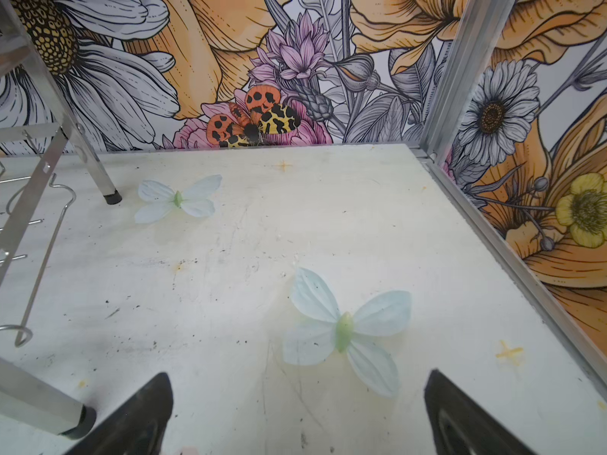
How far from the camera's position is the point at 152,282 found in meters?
0.221

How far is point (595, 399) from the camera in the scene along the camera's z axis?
172 millimetres

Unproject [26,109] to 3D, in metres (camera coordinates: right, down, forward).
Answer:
(-0.402, -0.160, 0.367)

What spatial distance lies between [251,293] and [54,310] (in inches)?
6.20

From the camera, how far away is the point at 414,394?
168 millimetres

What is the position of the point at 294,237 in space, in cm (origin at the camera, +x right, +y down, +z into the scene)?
(-0.9, 1.0, 26.3)

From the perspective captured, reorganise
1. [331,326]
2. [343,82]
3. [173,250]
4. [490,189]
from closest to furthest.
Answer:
[331,326] < [173,250] < [490,189] < [343,82]

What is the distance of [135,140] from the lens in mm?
413

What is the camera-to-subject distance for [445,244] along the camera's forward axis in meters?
0.263

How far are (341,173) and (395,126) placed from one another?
182 millimetres

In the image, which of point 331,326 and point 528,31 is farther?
point 528,31

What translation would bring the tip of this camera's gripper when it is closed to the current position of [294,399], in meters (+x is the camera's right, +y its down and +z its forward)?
(-0.005, 0.052, 0.071)

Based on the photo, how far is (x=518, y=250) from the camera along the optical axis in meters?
0.324

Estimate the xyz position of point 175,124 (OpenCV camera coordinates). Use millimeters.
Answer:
(-204, -152, 407)

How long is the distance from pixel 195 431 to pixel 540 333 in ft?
0.858

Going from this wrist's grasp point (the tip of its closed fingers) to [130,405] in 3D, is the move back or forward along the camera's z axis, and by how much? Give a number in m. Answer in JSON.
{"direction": "back", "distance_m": 0.020}

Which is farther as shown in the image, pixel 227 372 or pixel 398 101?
pixel 398 101

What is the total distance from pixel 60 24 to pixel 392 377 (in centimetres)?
51.0

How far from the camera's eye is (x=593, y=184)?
9.95 inches

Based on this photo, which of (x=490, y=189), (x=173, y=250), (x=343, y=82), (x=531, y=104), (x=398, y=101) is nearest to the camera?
(x=173, y=250)

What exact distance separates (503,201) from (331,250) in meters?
0.263

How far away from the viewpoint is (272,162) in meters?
0.362

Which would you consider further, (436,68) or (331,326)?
(436,68)

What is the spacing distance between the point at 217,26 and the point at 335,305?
0.358 m

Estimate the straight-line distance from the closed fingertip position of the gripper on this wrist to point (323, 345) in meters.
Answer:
0.101

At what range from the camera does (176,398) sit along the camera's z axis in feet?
0.530

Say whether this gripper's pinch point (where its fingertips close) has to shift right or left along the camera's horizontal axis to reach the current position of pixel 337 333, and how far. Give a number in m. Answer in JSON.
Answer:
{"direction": "right", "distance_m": 0.028}
